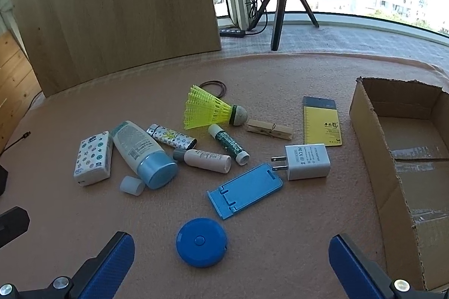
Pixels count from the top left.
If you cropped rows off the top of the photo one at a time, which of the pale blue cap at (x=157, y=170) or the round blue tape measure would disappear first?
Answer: The pale blue cap
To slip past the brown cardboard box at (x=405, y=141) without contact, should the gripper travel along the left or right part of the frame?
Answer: Left
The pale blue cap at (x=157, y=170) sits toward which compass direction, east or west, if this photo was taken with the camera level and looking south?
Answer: East
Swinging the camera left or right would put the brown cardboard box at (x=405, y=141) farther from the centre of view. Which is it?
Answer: Left
